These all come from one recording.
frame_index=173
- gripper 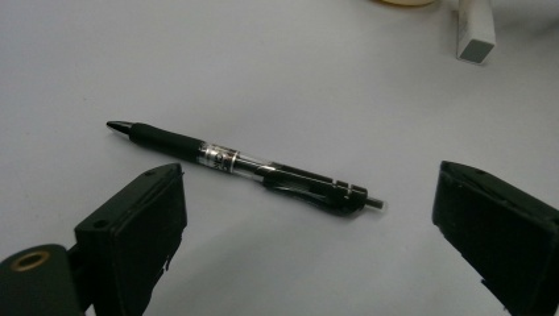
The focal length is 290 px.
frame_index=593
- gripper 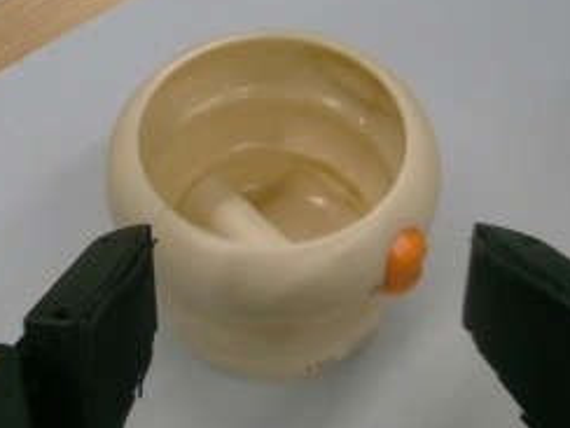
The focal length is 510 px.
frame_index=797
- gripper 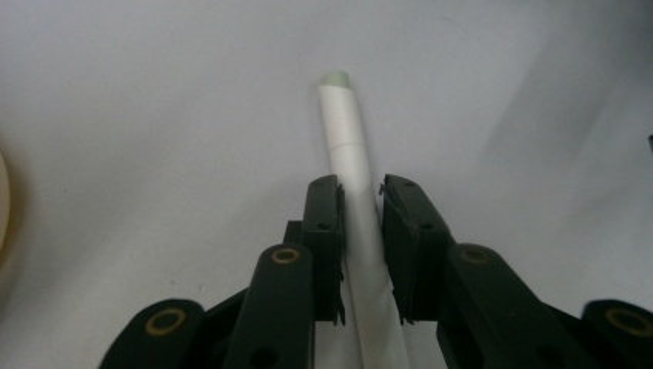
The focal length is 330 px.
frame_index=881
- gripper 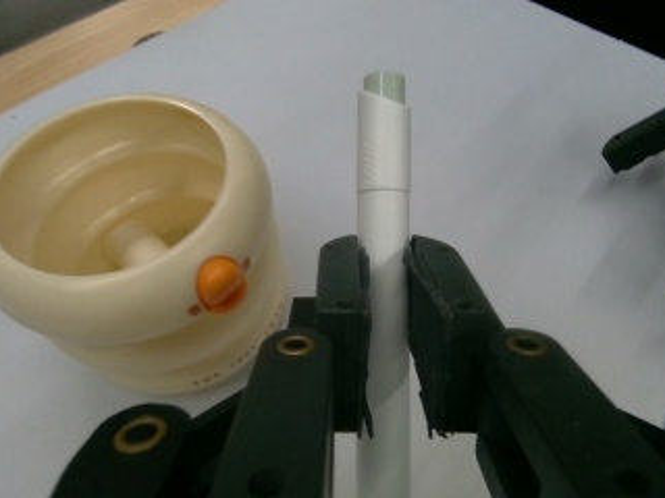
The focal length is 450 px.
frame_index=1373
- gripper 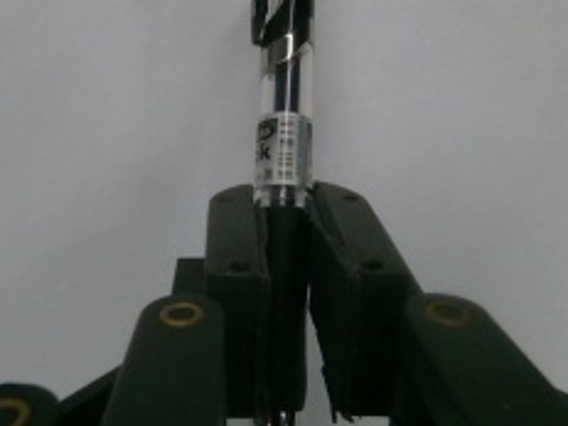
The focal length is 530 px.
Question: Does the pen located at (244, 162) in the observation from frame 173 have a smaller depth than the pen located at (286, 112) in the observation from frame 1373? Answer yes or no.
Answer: no

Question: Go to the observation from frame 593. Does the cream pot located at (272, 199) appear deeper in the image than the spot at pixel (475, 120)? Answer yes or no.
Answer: no

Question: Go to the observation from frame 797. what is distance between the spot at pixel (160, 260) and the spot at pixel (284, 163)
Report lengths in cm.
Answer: 5.2 cm

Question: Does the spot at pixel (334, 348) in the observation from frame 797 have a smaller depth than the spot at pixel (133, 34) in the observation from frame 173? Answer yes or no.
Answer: yes

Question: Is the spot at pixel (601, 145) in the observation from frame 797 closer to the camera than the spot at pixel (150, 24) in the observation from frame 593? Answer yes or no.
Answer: yes

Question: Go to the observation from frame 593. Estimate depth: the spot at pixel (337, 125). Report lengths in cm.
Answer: 19.8 cm

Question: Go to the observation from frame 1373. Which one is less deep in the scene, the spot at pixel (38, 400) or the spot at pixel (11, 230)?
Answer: the spot at pixel (38, 400)

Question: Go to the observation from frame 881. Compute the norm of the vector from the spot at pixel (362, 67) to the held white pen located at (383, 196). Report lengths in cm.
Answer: 27.7 cm

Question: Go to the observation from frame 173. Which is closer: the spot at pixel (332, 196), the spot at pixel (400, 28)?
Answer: the spot at pixel (332, 196)

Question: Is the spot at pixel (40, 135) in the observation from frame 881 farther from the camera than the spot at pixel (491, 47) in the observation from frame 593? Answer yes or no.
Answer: no

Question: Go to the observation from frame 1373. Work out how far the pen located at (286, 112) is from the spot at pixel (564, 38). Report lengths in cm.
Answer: 11.0 cm

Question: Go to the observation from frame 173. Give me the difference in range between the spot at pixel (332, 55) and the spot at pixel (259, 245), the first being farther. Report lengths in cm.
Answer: 8.7 cm

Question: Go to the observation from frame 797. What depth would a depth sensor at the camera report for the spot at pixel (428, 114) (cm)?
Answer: 12.2 cm

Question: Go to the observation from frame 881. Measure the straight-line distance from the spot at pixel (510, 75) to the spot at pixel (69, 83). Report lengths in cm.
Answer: 32.7 cm

